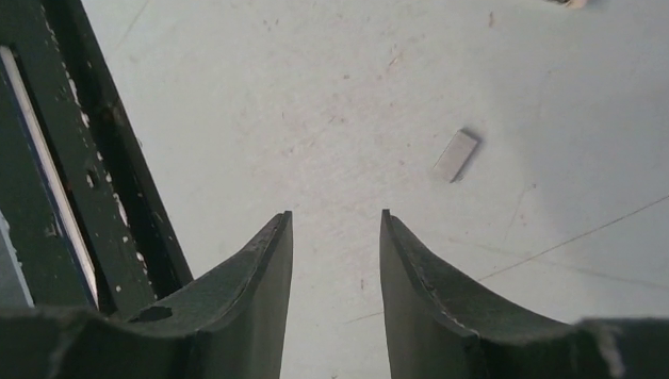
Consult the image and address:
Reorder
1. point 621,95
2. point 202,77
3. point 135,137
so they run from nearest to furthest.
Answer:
1. point 621,95
2. point 202,77
3. point 135,137

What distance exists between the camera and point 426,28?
9.77 inches

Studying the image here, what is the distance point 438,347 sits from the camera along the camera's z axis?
0.210 ft

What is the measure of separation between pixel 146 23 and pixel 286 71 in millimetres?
115

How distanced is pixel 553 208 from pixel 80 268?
0.335 metres

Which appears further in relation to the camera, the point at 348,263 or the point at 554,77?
the point at 348,263

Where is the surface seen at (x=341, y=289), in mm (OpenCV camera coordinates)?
(4, 60, 282)

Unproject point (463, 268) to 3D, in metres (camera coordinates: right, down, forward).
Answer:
(0.071, 0.044, 0.254)

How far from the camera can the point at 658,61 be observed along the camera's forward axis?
21.1 centimetres

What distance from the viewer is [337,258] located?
281 millimetres

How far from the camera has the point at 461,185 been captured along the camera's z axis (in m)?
0.250

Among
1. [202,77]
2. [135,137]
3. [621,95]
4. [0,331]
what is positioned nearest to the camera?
[0,331]

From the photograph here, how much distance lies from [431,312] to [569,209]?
0.188 meters

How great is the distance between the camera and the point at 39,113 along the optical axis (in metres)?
0.361

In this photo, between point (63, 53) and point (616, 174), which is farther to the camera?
point (63, 53)

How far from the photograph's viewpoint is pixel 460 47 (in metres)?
0.243

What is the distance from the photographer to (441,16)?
0.245m

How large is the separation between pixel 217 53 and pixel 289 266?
0.205 m

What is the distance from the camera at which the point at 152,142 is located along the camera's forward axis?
32.3 cm

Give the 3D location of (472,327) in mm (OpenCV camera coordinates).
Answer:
(20, 20, 66)

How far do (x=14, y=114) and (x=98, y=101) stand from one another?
0.082m

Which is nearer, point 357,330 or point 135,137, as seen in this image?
point 357,330

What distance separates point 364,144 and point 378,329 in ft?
0.361
